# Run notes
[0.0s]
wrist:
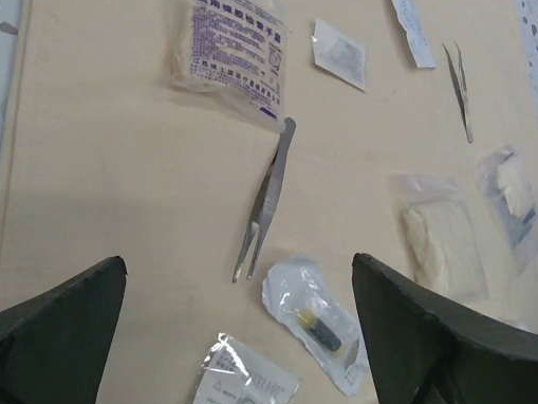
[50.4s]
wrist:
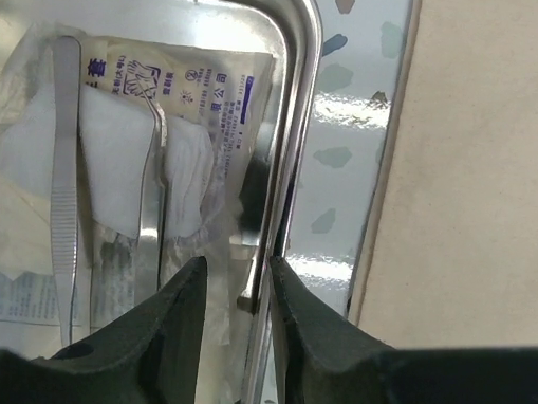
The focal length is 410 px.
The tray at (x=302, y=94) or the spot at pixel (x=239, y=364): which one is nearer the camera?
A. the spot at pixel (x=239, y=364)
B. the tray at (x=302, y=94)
B. the tray at (x=302, y=94)
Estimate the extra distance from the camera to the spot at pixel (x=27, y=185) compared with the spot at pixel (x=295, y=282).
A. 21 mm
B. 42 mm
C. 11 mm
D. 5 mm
B. 42 mm
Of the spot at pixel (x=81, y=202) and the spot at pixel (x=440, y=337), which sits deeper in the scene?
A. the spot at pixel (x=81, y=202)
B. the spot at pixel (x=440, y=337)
B. the spot at pixel (x=440, y=337)
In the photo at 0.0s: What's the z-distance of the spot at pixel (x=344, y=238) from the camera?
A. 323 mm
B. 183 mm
A. 323 mm
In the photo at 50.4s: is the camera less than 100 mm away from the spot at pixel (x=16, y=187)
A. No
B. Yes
A. No
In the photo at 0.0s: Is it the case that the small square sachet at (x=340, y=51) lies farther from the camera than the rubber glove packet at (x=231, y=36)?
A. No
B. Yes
B. Yes
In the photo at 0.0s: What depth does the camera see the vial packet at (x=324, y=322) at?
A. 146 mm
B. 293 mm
B. 293 mm
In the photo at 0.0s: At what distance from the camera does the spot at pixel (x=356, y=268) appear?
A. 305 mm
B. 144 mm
B. 144 mm
